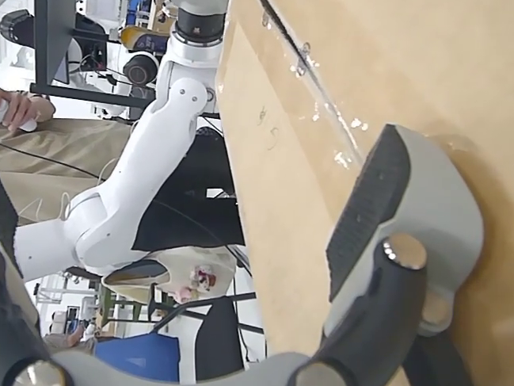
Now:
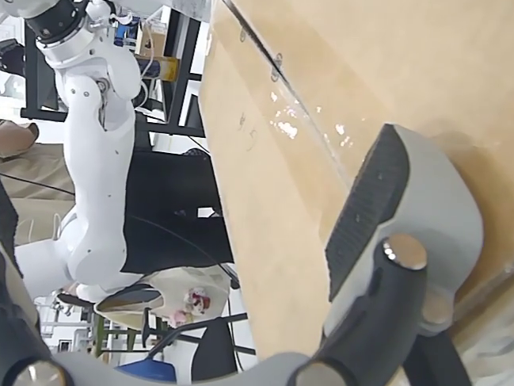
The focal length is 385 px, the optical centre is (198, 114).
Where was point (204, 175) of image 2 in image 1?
[216, 155]
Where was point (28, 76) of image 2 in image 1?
[38, 49]
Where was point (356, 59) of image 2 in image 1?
[427, 68]
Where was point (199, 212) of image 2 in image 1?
[208, 193]
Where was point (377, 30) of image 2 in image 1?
[460, 35]
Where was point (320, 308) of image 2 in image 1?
hidden
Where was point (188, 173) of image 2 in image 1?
[198, 152]
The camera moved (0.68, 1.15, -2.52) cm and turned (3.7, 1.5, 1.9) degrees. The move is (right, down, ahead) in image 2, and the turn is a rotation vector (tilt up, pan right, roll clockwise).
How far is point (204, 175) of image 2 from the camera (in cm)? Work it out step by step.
In image 1: (216, 155)
Lens distortion: small
With the camera's turn undone = (216, 155) rotated by (-3.7, -1.5, -1.9) degrees = (208, 180)
Parallax in y = 180 − 175 = 5 px, too small to triangulate
Depth by eye ≈ 105.4 cm
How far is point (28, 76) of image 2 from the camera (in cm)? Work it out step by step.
In image 1: (38, 49)
Lens distortion: small
With the camera's turn undone = (38, 49) rotated by (-3.7, -1.5, -1.9) degrees = (26, 79)
Parallax in y = 79 − 76 = 3 px, too small to triangulate
Depth by eye ≈ 80.8 cm
